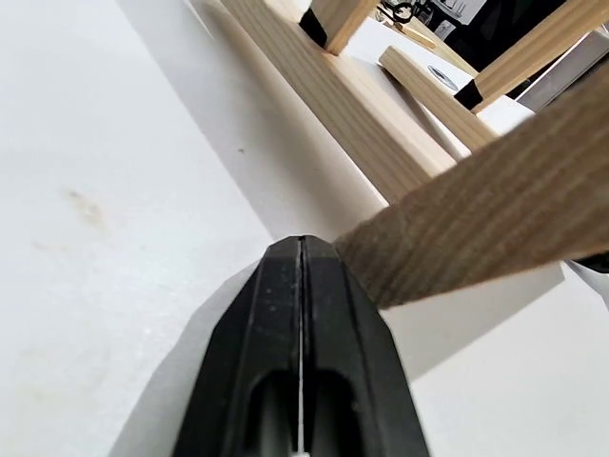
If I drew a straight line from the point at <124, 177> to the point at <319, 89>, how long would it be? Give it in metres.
0.093
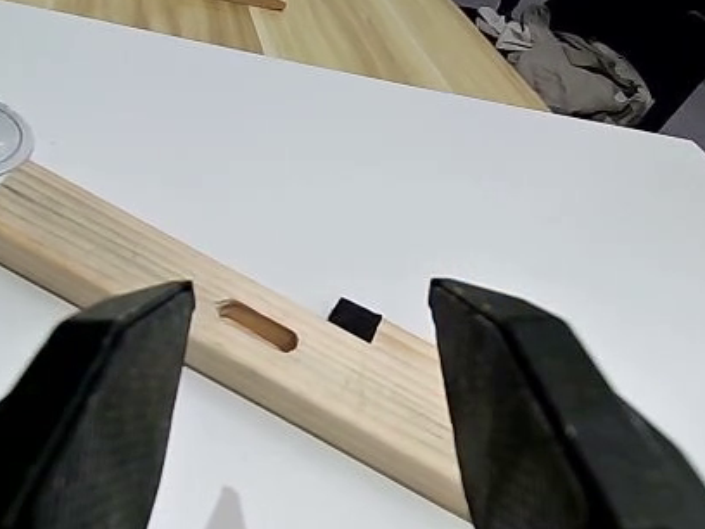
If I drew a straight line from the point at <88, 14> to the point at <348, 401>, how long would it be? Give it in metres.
0.299
